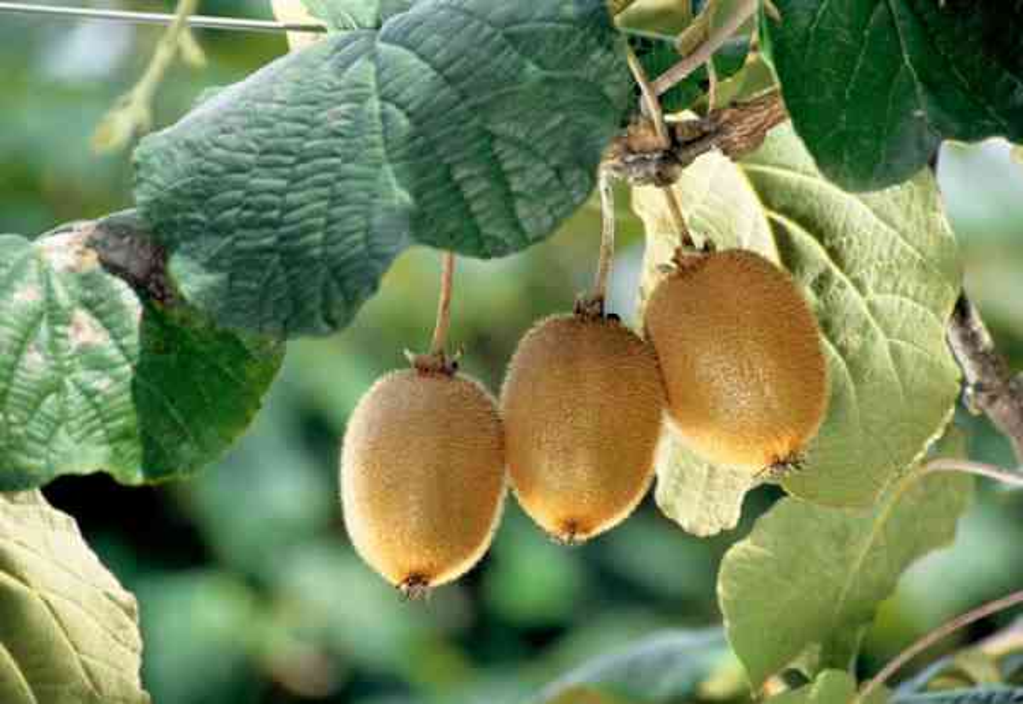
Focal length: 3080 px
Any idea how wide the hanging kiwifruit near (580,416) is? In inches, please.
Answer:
1.8 in.
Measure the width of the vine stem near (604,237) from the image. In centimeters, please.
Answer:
0.4 cm.
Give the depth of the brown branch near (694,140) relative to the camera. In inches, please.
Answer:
35.2 in.
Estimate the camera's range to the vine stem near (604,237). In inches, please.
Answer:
36.2 in.
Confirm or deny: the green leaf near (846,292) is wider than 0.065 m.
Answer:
Yes.
